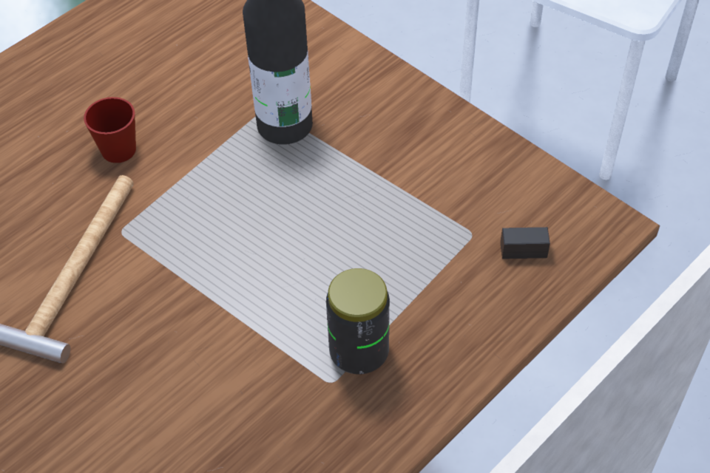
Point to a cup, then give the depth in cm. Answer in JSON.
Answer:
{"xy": [111, 121], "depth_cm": 173.0}

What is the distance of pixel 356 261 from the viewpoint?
1.604m

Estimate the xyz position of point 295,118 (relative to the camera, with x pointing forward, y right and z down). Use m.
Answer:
(1.704, -0.090, -0.179)

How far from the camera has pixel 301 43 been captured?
1603mm

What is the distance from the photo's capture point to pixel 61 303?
5.085 feet

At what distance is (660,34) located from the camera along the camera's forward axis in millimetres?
2918

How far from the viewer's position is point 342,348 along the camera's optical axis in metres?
1.443

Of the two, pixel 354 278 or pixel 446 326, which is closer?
pixel 354 278

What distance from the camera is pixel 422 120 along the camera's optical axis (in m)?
1.769

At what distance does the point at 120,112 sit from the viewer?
5.638 ft

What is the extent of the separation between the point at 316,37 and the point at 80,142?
1.409 feet

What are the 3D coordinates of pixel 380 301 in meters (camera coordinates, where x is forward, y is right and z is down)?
(1.392, 0.032, 0.080)

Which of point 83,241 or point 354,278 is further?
point 83,241

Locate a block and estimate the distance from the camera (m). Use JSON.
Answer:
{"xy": [524, 242], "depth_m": 1.573}

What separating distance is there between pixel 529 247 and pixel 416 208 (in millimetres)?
184

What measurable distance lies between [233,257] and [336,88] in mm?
367

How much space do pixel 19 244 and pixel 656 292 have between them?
1.390 meters

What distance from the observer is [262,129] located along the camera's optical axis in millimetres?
1737

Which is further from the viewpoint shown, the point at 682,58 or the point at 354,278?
the point at 682,58
